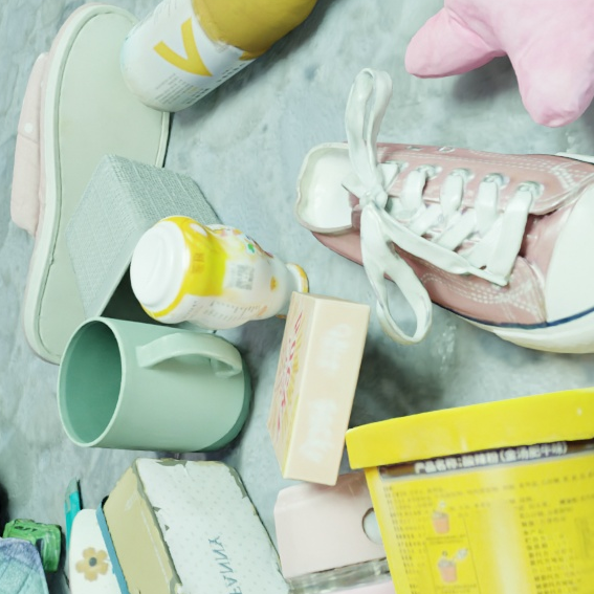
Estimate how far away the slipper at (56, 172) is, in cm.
74.0
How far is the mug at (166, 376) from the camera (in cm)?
61.6
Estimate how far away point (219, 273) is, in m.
0.544
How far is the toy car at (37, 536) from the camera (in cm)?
84.5
